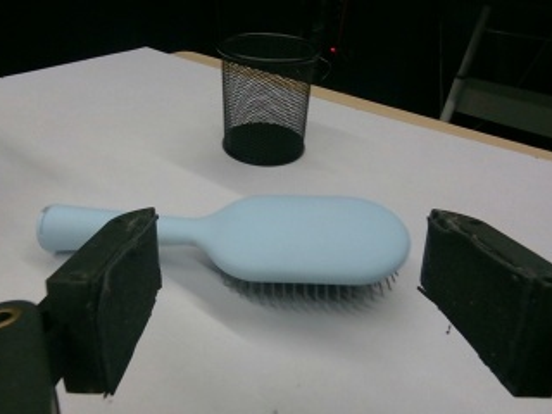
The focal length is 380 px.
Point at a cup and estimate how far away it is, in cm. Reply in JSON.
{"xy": [264, 95], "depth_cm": 30.8}
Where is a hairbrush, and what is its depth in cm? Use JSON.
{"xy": [307, 237], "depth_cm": 20.6}
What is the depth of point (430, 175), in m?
0.351
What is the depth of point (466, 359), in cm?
19.7
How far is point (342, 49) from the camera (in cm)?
197.8
